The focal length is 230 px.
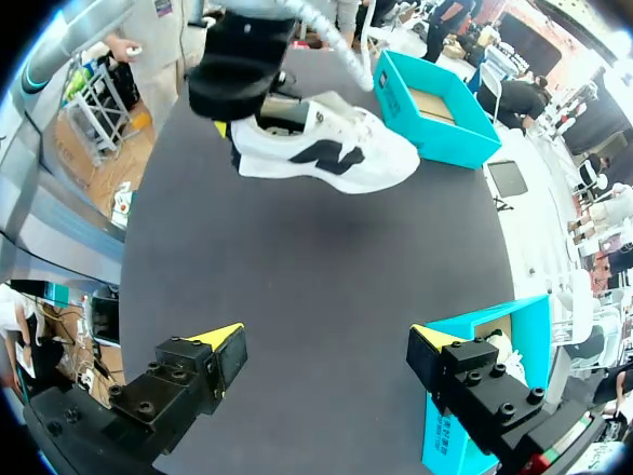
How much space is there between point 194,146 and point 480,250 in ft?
2.506

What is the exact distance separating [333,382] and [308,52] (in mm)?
1057

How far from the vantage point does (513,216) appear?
5.103 feet

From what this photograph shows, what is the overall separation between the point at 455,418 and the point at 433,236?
1.260 ft

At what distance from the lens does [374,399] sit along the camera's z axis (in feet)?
1.109

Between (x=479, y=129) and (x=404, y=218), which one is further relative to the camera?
(x=479, y=129)

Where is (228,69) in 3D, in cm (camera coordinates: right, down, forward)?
(-7.3, -13.6, 13.7)

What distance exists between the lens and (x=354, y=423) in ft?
1.044

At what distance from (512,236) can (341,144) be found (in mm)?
2110

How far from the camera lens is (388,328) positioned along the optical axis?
1.272 ft

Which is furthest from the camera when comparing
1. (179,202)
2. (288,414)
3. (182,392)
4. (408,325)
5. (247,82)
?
(179,202)

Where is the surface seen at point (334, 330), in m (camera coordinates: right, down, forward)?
(0.031, 0.165, 0.379)

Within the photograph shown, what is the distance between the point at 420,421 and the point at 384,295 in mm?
302

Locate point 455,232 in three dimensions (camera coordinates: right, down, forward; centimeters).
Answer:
(33.1, -1.4, 47.3)

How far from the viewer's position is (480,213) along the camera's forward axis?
505 millimetres

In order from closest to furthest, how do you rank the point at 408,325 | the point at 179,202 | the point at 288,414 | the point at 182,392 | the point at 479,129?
the point at 182,392, the point at 288,414, the point at 408,325, the point at 179,202, the point at 479,129

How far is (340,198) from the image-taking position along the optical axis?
467mm

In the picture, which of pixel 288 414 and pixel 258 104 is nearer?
pixel 258 104

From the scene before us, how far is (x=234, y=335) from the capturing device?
0.098 m

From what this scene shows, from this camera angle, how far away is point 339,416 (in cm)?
32.3

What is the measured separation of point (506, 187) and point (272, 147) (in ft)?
5.250

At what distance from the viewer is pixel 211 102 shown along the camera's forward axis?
13.1cm

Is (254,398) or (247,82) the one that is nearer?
(247,82)
